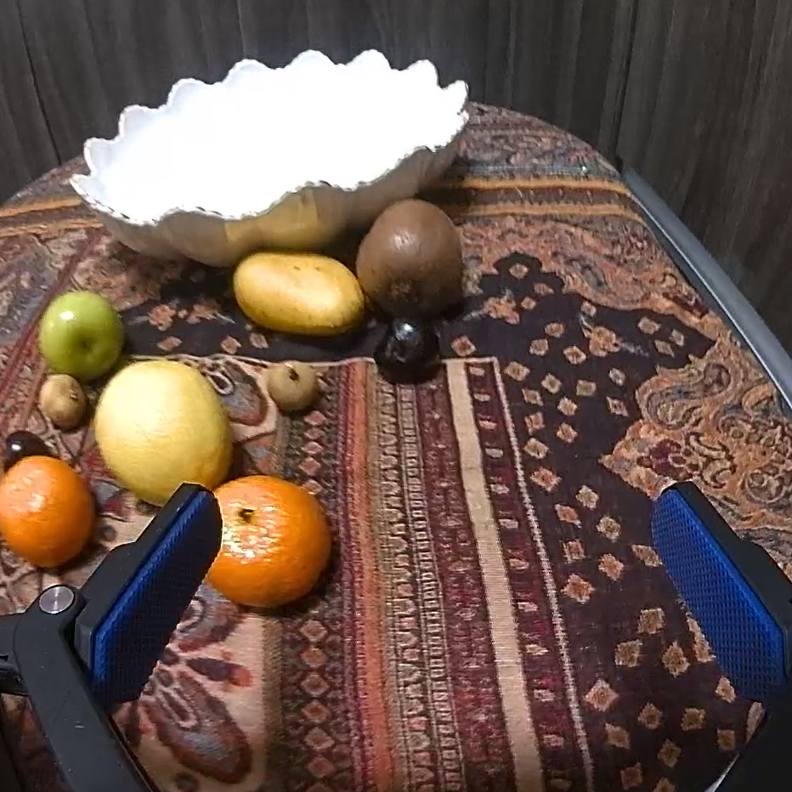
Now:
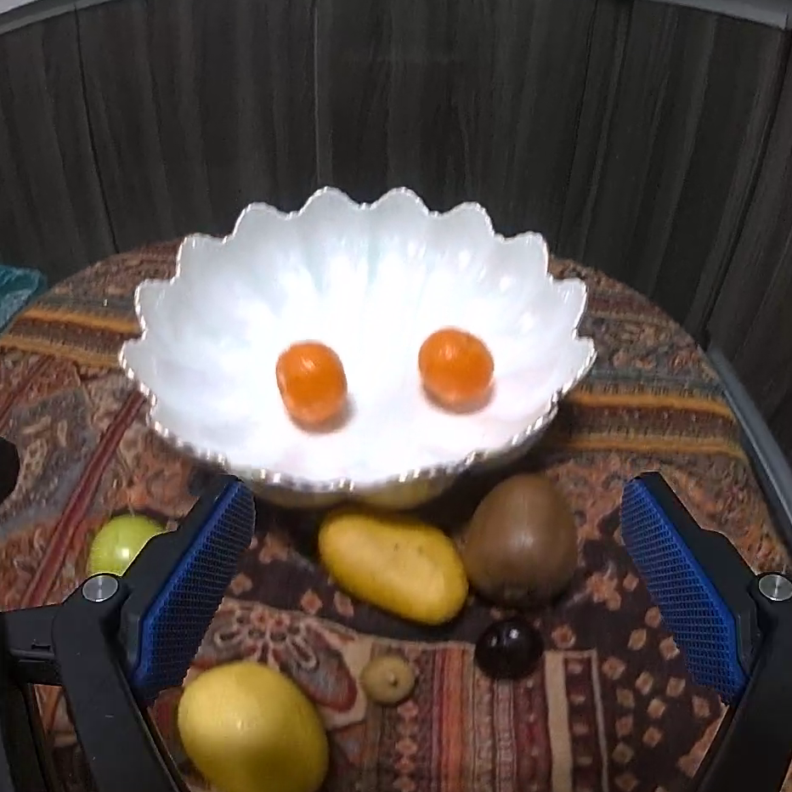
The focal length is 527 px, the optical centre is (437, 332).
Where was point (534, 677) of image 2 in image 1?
[436, 381]
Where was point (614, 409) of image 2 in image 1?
[510, 189]
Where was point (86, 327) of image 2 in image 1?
[45, 210]
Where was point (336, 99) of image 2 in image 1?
[259, 14]
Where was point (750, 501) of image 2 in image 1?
[651, 249]
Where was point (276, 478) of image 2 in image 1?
[190, 208]
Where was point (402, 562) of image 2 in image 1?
[302, 279]
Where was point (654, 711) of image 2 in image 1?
[566, 409]
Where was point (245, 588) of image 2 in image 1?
[174, 345]
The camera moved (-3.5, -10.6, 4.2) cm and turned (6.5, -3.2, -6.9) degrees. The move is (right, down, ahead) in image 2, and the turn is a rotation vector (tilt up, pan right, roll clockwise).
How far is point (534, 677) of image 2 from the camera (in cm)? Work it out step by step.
Same point in image 1: (436, 381)
Lens distortion: too large to triangulate
Depth by eye: about 19.8 cm
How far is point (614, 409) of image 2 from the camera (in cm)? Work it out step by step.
Same point in image 1: (510, 189)
Lens distortion: too large to triangulate
Depth by eye: about 33.9 cm
